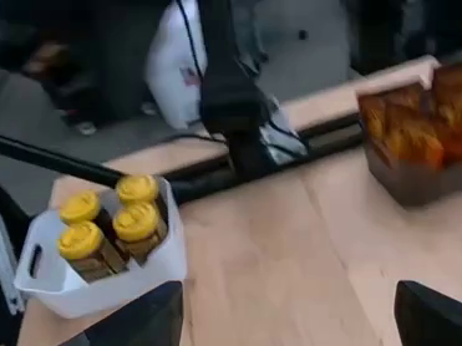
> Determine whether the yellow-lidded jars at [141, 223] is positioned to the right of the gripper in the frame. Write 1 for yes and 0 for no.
0
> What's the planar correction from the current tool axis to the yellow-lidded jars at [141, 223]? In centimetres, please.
left 13.2 and down 10.0
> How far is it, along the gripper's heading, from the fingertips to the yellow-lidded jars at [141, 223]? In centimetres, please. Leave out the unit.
32.5
